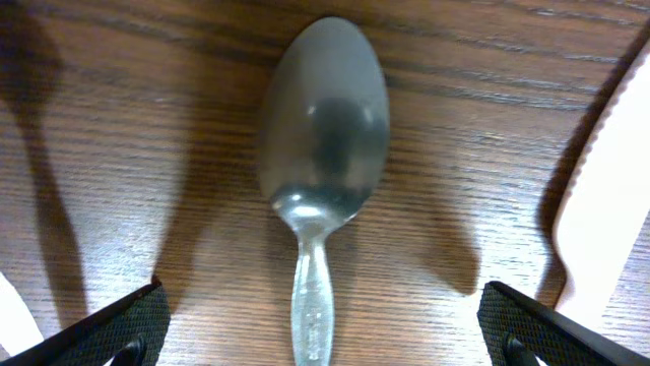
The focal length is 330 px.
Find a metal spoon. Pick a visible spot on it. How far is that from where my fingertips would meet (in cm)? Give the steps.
Where the fingertips would meet: pixel (322, 300), depth ≈ 9.5 cm
Metal spoon: pixel (323, 148), depth ≈ 6.7 cm
Ahead = object depth − fingertip depth = 6.7 − 9.5 = -2.8 cm
Right of the fingertips ≈ 0.0 cm
Down from the fingertips ≈ -4.1 cm
Straight-line distance = √(ahead² + right² + down²) = √((-2.8)² + 0.0² + (-4.1)²) = 5.0 cm
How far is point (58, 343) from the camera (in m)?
0.062
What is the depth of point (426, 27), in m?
0.072
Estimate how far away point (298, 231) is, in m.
0.074
